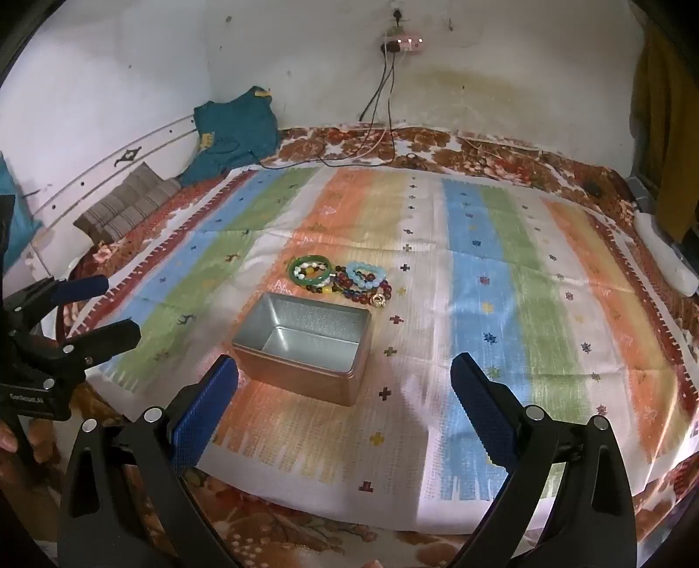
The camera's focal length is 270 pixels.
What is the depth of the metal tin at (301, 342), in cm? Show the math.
Physical span: about 11.0 cm
Edge pixels: (290, 390), (312, 299)
Span in pixels = sqrt((312 - 290)^2 + (390 - 299)^2) = 94 px
Distance from the camera = focal length * physical span / span in pixels = 270 * 11.0 / 94 = 31.6 cm
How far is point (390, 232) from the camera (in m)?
0.521
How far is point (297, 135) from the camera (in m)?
1.013
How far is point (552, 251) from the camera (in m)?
0.465
